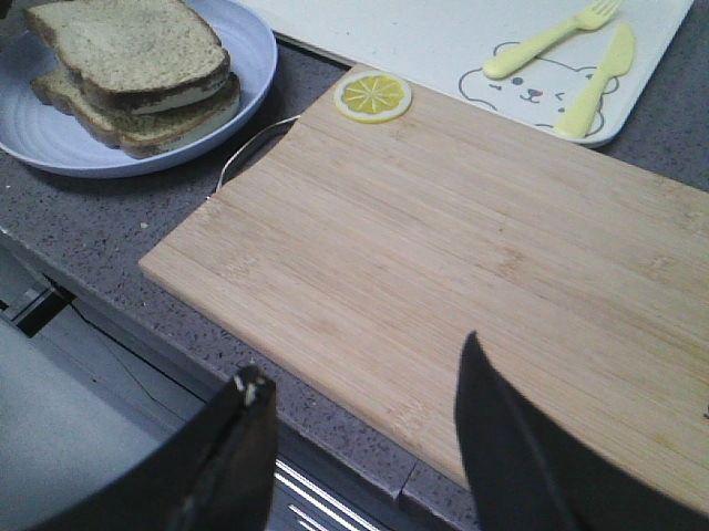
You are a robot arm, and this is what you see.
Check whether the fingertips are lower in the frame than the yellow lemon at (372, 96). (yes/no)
Yes.
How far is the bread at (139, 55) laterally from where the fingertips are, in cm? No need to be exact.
15 cm to the left.
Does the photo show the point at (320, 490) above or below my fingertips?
The point at (320, 490) appears below the fingertips in the photo.
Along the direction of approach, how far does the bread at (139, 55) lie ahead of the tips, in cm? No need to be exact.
Something like 31 cm.
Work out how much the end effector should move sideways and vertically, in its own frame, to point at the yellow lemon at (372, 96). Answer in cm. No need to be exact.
The gripper should go 1 cm to the right and 4 cm up.
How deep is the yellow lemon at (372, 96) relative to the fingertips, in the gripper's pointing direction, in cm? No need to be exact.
The yellow lemon at (372, 96) is 33 cm ahead.
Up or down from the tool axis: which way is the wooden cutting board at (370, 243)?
The gripper should go down.
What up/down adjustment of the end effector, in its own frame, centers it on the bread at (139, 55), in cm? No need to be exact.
In the tool frame, the vertical correction needed to align with the bread at (139, 55) is 7 cm up.
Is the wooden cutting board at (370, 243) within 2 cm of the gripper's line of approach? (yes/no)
no
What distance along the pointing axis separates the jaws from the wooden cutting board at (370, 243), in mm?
Something like 215 mm.
